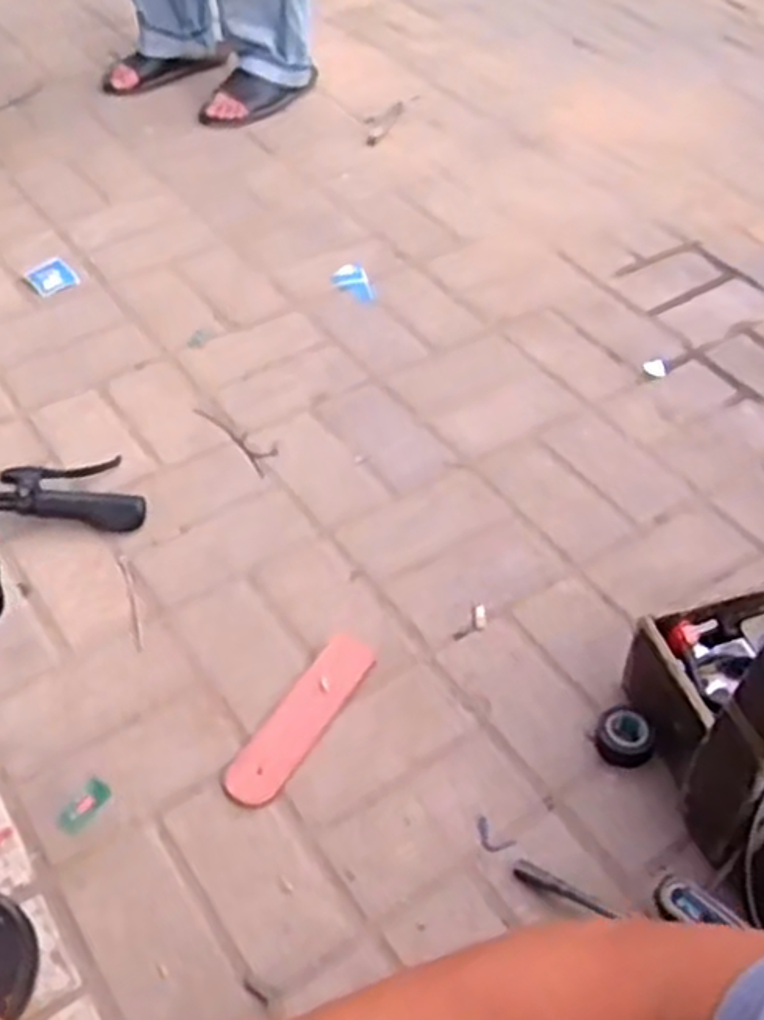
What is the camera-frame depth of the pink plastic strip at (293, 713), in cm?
95.6
